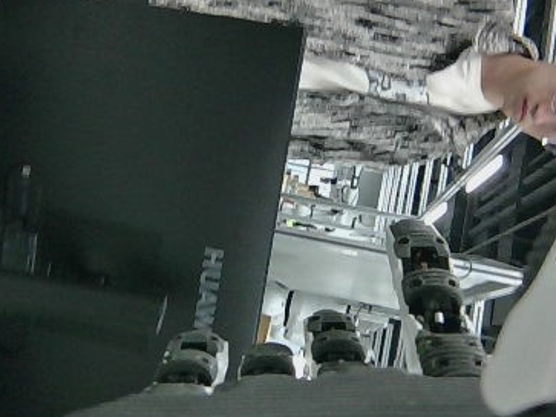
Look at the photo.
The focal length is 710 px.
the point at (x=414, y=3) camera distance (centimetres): 127.1
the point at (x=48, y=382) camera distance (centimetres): 70.7
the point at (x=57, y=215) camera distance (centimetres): 68.0
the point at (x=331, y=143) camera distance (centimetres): 142.2
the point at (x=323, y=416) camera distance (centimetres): 9.4
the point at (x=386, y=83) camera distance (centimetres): 132.8
